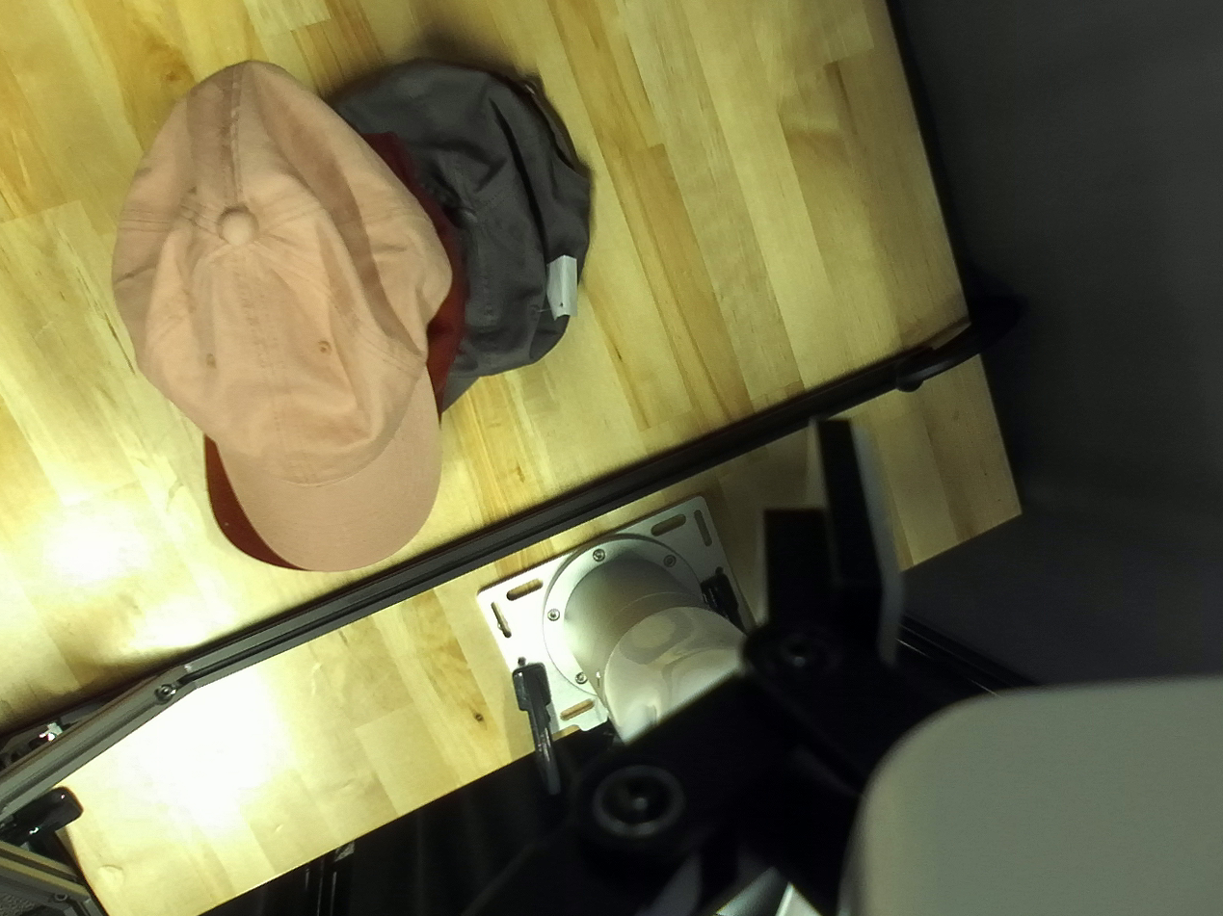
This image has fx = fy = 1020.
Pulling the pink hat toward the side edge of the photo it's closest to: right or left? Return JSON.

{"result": "left"}

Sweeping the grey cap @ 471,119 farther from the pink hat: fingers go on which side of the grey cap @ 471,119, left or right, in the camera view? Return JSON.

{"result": "left"}

